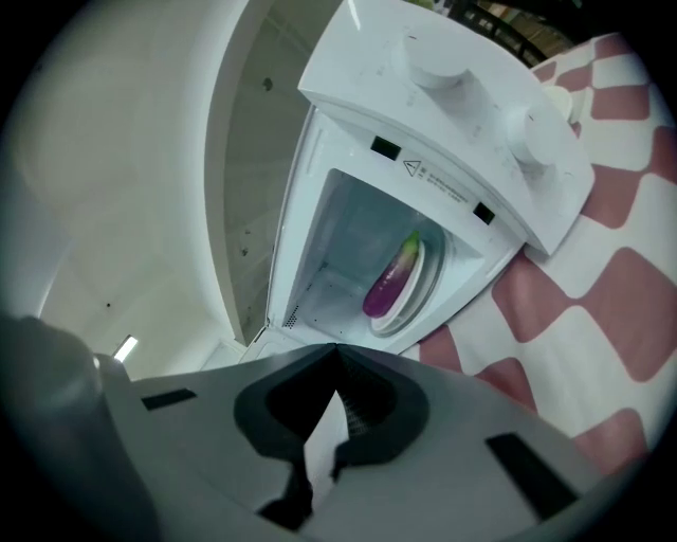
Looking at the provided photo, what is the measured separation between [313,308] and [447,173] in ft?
1.113

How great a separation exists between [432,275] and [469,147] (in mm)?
174

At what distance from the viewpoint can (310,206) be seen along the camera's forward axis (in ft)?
0.480

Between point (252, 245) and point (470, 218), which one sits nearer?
point (470, 218)

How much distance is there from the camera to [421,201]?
12.1 cm

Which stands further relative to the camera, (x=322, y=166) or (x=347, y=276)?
(x=347, y=276)

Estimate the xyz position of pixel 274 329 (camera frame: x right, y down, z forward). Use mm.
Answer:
(-124, 118, 283)

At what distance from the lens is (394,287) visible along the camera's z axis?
0.862 feet

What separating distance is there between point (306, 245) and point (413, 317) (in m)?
0.179

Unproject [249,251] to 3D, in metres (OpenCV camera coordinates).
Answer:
(-1.924, -0.353, 3.141)

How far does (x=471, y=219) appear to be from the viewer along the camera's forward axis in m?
0.115

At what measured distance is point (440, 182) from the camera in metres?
0.108

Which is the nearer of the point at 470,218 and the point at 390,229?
the point at 470,218

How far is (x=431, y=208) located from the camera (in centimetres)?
12.2

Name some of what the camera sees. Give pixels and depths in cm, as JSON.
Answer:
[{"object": "eggplant", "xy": [394, 277], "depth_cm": 26.1}]

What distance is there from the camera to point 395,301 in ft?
0.886

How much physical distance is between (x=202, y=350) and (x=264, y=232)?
2670 mm

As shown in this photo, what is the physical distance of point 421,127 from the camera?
0.070 m
